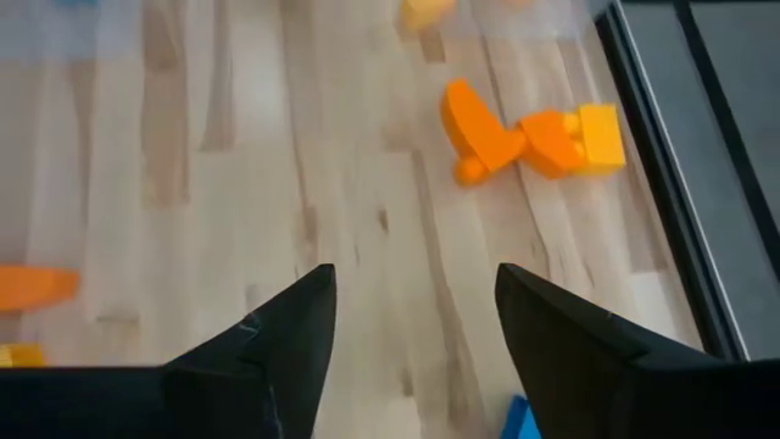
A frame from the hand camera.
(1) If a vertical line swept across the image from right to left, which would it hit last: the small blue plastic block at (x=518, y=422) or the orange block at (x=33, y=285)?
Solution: the orange block
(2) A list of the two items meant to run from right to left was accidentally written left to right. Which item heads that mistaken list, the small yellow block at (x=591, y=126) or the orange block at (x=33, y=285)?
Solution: the orange block
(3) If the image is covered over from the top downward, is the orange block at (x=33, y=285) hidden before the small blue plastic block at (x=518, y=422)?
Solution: yes
